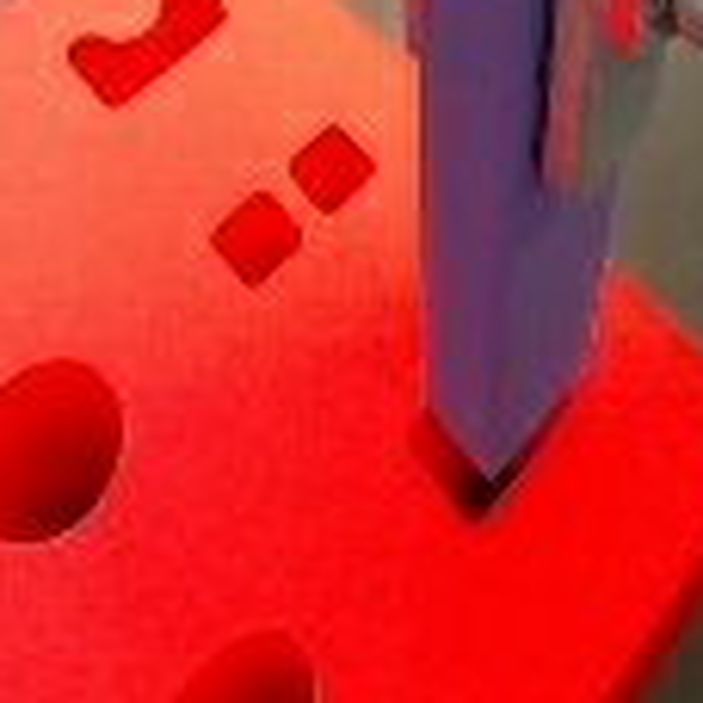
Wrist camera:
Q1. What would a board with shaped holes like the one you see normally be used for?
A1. Fitting matching pegs into its holes

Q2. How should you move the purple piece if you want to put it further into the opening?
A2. Keep it upright, line its corners up with the hole's corners, and push down gently without forcing it.

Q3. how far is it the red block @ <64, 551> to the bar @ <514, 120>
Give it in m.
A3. 0.132 metres.

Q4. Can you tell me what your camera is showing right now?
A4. A purple, square-cornered bar stands upright at a square hole in a bright red board that also has round holes and small recessed marks.

